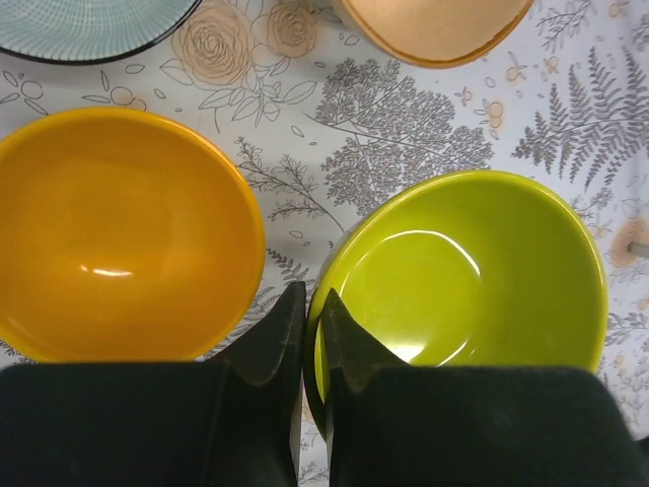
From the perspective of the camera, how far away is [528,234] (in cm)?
14.7

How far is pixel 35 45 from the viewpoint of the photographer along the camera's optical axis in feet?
0.429

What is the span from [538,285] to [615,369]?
334 millimetres

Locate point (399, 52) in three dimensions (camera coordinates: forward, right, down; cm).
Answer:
(16.1, 3.4, -7.9)

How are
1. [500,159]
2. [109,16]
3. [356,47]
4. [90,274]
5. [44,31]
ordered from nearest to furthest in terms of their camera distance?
1. [44,31]
2. [109,16]
3. [90,274]
4. [356,47]
5. [500,159]

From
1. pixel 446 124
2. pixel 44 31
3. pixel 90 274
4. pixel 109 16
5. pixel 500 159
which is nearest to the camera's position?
pixel 44 31

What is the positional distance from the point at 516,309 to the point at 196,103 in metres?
0.178

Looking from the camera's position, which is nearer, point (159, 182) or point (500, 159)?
point (159, 182)

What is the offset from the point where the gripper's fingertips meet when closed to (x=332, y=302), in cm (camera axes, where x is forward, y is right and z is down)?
(-2.9, 0.6, -0.1)

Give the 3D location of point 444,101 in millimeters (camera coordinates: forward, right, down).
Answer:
(243, 79, -89)

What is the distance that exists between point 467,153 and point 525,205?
0.440 feet

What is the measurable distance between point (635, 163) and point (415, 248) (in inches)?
10.54

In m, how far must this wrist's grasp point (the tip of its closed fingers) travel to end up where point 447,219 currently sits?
0.061

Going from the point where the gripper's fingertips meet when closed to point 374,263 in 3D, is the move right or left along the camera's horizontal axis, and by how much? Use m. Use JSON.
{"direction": "right", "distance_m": 0.025}

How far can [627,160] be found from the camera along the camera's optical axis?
0.308 metres

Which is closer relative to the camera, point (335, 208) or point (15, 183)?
point (15, 183)

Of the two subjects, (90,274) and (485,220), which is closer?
(485,220)

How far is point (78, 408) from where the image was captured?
0.103ft

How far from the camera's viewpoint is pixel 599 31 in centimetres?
26.4

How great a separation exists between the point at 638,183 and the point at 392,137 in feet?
0.758

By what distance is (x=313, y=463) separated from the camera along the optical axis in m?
0.300

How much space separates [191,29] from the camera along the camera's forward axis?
189 millimetres

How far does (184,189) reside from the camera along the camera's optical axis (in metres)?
0.179

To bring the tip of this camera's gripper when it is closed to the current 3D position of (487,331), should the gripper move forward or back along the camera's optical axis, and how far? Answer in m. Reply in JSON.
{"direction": "forward", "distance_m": 0.026}

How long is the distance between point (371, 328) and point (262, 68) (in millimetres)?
141

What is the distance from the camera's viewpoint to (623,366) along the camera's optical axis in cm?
39.4

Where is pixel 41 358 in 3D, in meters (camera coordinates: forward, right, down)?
(0.157, -0.110, 0.044)
